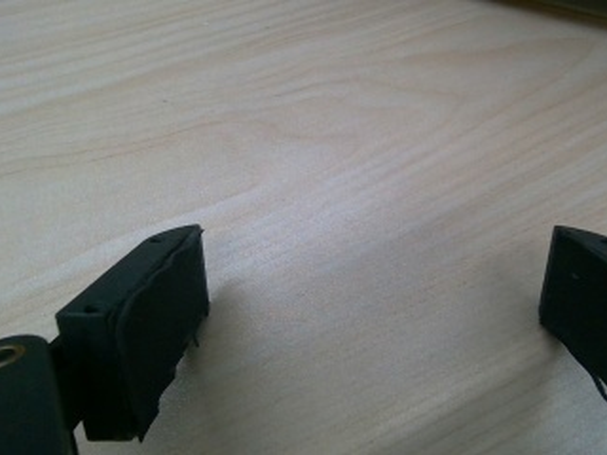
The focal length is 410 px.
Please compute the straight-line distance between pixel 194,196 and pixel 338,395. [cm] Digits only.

6.9

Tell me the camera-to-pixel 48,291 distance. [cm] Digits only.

11.4

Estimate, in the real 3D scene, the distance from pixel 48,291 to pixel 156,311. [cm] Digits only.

5.8

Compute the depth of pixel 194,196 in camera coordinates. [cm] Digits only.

12.4

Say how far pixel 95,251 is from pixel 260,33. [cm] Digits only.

9.6

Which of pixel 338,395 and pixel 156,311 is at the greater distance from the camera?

pixel 338,395

